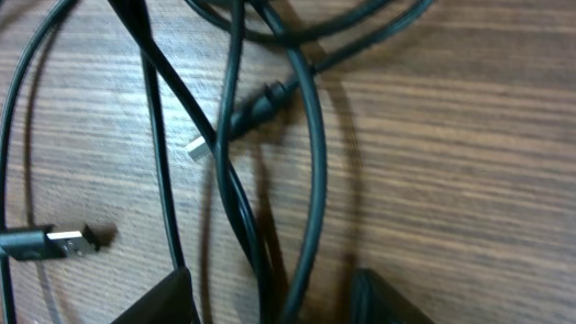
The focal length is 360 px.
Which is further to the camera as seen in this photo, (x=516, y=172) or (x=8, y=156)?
(x=8, y=156)

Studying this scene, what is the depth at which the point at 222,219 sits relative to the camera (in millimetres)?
112

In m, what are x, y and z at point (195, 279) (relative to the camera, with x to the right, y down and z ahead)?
(-0.030, 0.038, 0.114)

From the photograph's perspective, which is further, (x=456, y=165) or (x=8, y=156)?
(x=8, y=156)

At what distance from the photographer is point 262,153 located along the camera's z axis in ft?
0.357

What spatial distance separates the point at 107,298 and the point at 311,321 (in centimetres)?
7.2

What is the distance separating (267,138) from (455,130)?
5.2 centimetres

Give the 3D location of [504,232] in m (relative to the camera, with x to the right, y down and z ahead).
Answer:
(0.055, 0.018, 0.092)

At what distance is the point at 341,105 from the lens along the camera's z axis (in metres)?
0.103

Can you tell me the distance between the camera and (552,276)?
8.9 cm

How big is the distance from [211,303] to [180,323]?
0.097ft

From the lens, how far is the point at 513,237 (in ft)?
0.300

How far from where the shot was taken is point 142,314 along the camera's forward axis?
0.066m

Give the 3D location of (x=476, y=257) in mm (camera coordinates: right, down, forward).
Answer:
(49, 25, 94)

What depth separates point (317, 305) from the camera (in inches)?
4.09

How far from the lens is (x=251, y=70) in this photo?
4.33 inches

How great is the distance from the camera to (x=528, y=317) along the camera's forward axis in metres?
0.090

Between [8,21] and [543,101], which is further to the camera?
[8,21]

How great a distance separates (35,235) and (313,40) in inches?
4.33

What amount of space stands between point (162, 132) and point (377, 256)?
78mm

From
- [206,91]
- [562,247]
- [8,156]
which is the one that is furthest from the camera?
[8,156]

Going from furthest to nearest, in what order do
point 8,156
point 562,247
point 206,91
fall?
point 8,156, point 206,91, point 562,247

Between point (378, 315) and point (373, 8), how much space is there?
0.079 meters
